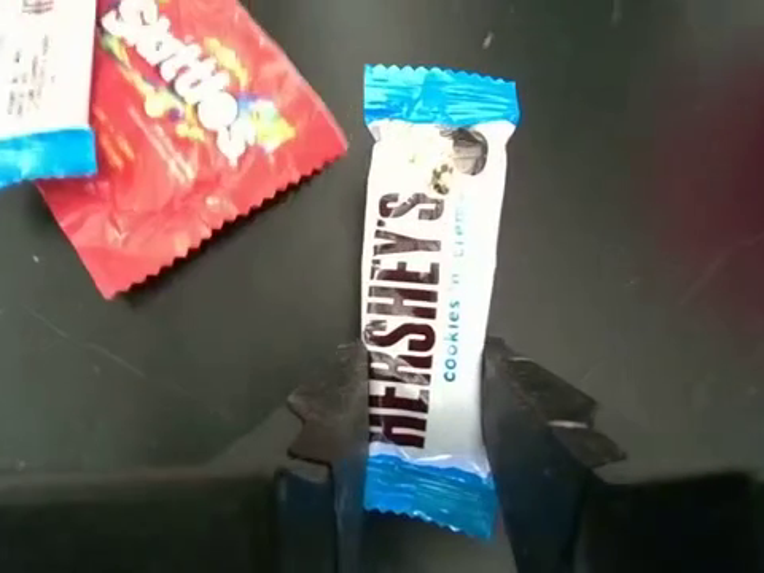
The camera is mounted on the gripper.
1. Direction in the image for moving the blue-and-white candy bar @ (433,272) to the red packet @ (185,129)? Answer up or down.
Up.
2. The blue-and-white candy bar @ (433,272): which way does the red packet @ (185,129) have to move to get there, right or left?
Right.
3. Would a 2.8 cm forward shift leave the gripper's fingertips beyond the red packet @ (185,129)? Write 1 for yes and 0 for no.
0
